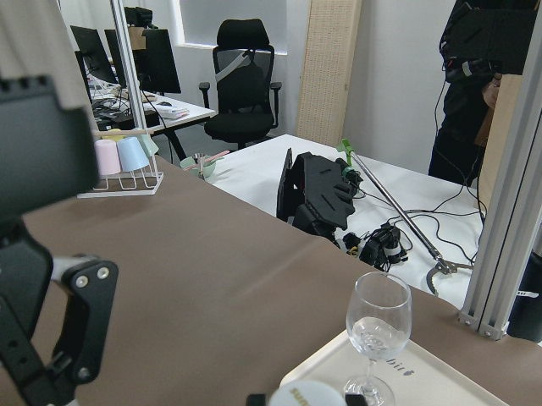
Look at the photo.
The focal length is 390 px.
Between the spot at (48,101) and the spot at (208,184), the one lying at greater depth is the spot at (208,184).
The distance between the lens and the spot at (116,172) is 43 inches.
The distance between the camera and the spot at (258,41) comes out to 124 inches.
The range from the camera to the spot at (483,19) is 39 inches.
